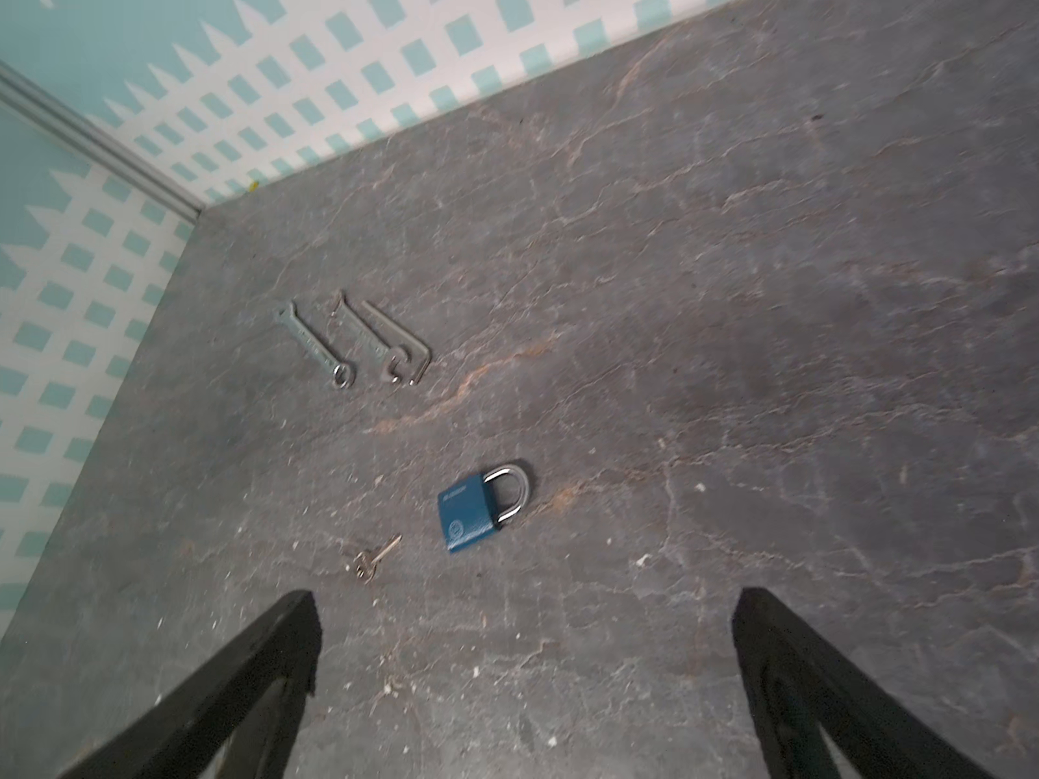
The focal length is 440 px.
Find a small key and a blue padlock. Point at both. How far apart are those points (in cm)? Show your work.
Small key: at (367, 561), depth: about 31.0 cm
Blue padlock: at (467, 501), depth: about 27.4 cm
Gap in the image plane: about 9.1 cm
Depth gap = 31.0 - 27.4 = 3.6 cm
Total distance = sqrt(gap in the image plane^2 + depth gap^2) = sqrt(9.1^2 + 3.6^2) = 9.8 cm
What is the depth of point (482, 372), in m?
0.325
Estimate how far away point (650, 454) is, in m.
0.249
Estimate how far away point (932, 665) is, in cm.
17.1
